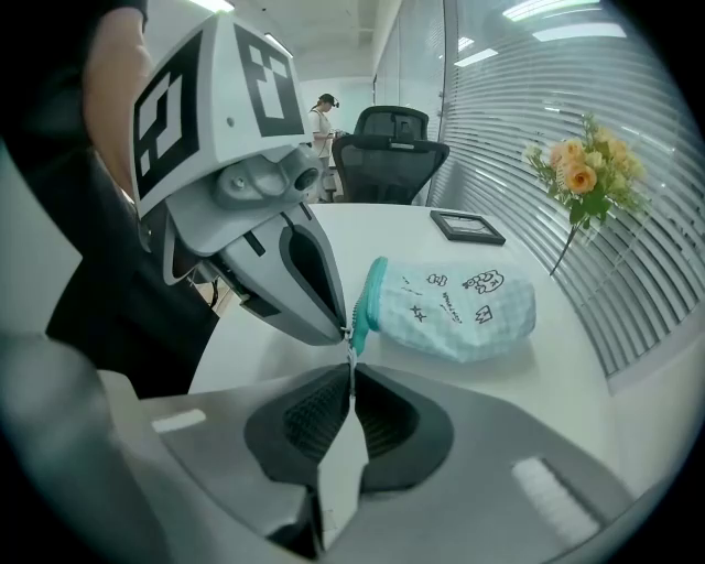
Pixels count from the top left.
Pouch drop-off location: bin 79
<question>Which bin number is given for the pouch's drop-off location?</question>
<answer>The pouch should go in bin 79.</answer>
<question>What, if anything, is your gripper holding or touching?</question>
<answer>A thin, pale strip or cord by the pouch</answer>
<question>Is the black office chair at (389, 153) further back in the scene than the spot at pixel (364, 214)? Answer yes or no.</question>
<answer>Yes.</answer>
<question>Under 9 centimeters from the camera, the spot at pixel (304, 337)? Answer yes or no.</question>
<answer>No.</answer>
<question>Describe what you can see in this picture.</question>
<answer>Two grey gripper devices, one marked with black-and-white square patterns, meet at the end of a light blue checked pouch on a white table, with a small dark frame, orange and yellow flowers, window blinds, an office chair and a person in the background.</answer>
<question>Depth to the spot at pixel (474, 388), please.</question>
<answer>I'd say 12.7 centimeters.</answer>
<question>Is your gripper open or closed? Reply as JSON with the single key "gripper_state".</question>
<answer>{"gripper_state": "closed"}</answer>
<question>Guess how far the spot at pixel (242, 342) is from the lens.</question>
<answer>16.9 centimeters from the camera.</answer>
